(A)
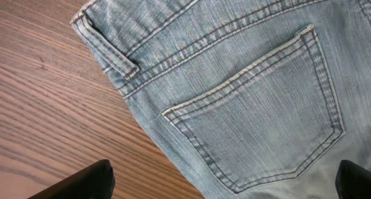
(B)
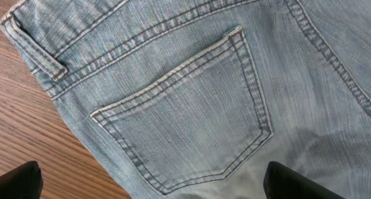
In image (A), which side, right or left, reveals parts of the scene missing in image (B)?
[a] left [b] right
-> a
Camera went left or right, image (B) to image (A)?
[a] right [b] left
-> b
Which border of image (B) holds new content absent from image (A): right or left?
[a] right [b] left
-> a
